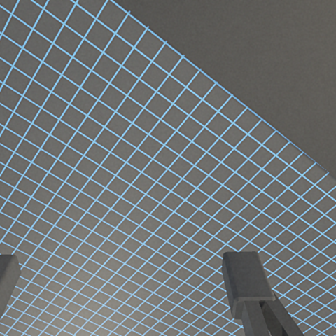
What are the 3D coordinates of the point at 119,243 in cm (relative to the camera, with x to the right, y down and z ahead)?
(-3.1, 4.7, 22.0)

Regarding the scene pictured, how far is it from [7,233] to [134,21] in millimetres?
147

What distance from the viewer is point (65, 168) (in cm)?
19.3

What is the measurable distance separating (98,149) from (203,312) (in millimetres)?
145

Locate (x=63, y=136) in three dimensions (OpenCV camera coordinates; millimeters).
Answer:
(-56, -17, 183)

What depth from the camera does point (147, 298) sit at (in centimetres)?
24.4

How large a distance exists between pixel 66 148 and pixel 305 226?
0.488 feet

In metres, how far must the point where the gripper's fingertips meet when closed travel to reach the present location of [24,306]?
0.196

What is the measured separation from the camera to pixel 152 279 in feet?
0.773

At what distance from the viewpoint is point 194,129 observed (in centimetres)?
18.4

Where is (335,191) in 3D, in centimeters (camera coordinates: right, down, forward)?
(9.6, 1.3, 20.5)

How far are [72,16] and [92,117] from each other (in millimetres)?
48

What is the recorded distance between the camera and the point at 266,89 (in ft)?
0.570

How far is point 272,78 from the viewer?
0.171m

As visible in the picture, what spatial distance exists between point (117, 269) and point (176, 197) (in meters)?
0.068

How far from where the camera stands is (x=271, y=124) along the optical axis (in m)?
0.183

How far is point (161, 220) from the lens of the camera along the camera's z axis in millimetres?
212

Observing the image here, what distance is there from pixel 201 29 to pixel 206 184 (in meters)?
0.083

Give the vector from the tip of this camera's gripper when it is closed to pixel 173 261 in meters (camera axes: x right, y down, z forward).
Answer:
(0.015, 0.037, 0.140)

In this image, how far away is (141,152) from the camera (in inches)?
7.45
